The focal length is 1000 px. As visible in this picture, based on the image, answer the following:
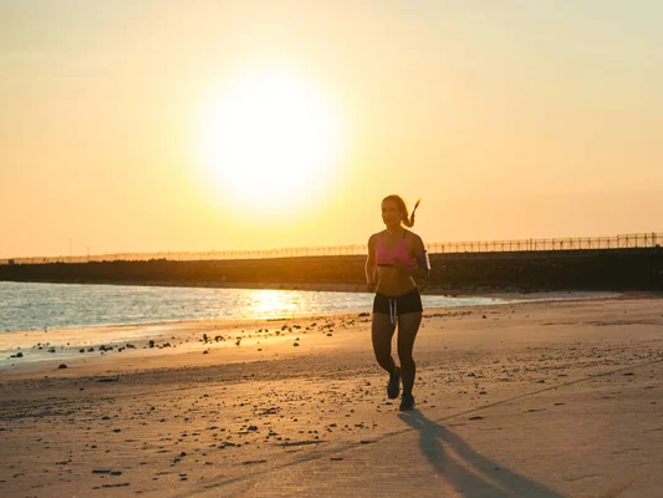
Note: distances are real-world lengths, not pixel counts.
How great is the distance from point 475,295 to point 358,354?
50.7 m

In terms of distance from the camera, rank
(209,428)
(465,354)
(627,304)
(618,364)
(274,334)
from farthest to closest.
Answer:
(627,304), (274,334), (465,354), (618,364), (209,428)

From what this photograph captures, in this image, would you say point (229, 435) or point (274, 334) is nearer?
point (229, 435)

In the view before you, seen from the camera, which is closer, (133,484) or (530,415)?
(133,484)

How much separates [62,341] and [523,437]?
24972 millimetres

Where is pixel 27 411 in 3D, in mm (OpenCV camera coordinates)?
(-3734, 1998, 12340)

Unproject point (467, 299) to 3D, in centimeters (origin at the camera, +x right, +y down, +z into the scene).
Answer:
(861, 320, 6339)

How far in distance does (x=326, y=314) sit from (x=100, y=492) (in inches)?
1568

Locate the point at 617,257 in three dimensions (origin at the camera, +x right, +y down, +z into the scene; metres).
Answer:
(22.82, 0.65, 79.54)

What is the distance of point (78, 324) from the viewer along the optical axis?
4777 centimetres

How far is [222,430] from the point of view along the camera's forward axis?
388 inches

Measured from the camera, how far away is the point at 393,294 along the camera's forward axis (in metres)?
11.0

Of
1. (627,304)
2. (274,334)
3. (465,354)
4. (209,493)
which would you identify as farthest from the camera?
(627,304)

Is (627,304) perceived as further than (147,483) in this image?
Yes

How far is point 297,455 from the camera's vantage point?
834 centimetres

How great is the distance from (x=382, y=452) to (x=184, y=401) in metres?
4.84

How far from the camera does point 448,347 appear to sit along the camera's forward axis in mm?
19870

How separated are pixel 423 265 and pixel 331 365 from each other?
21.0 feet

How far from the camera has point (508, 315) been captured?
108 ft

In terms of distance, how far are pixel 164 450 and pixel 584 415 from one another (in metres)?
3.97

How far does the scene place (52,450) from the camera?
9063 mm

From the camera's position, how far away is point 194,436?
9.51 metres

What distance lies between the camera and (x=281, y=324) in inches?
1456
